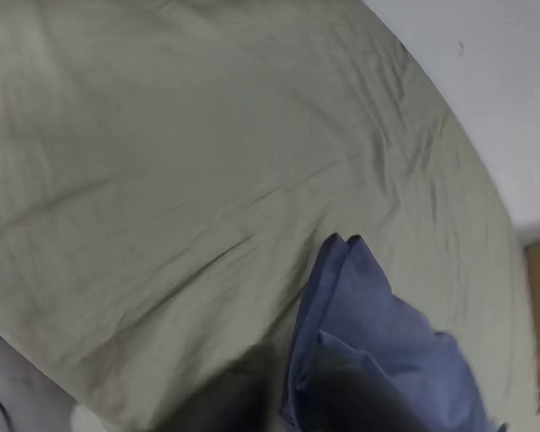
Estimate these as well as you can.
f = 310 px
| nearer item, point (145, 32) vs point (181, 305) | point (181, 305) |
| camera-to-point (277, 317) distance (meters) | 0.189 |
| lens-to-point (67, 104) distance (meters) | 0.158 |
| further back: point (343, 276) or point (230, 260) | point (343, 276) |
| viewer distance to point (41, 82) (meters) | 0.151 |
